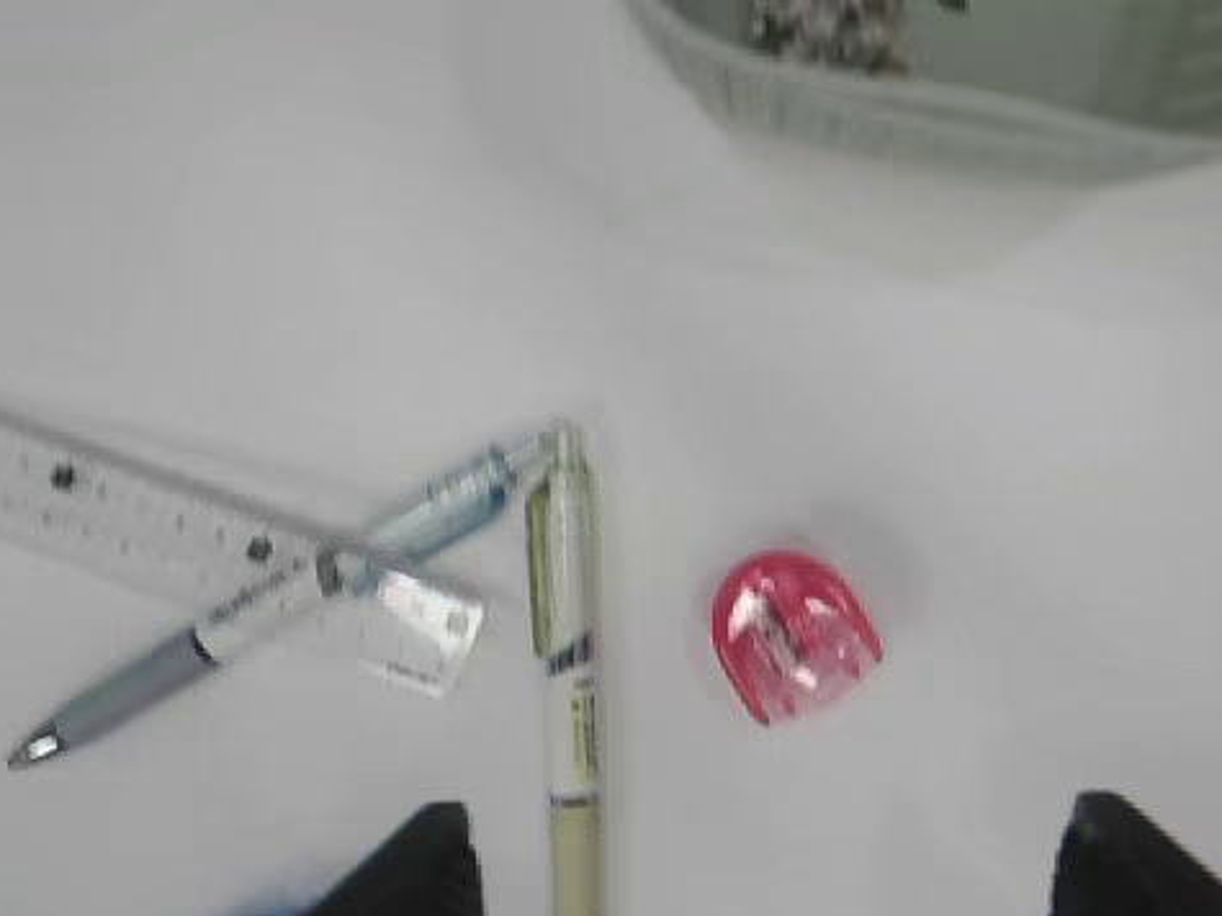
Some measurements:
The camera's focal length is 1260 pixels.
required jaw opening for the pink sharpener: 0.037 meters.
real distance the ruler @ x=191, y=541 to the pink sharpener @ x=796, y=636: 0.147 meters.
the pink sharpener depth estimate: 0.305 meters.
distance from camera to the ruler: 0.306 meters.
